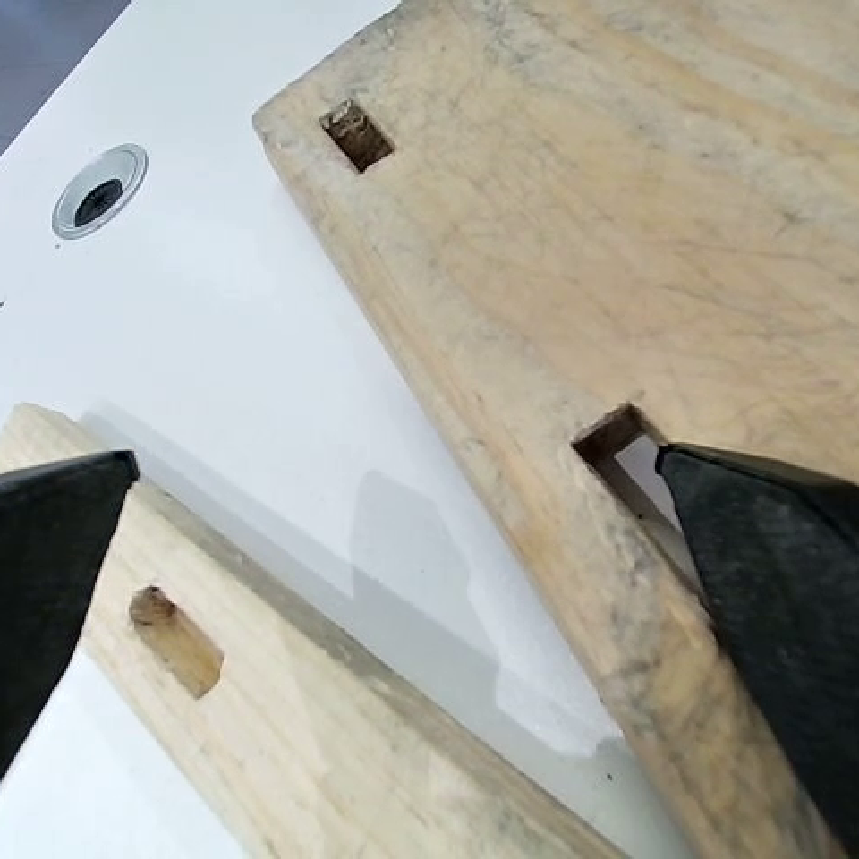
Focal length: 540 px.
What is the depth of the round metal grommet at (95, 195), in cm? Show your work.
True size ≈ 5.5 cm
Opposite edges: (57, 234), (142, 149)
Size in pixels = √((142 − 57)² + (234 − 149)²) = 120 px
Depth = focal length × true size ÷ size in pixels = 540 × 5.5 ÷ 120 = 24.8 cm
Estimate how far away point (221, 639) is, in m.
0.12
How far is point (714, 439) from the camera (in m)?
0.10
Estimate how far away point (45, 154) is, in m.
0.29
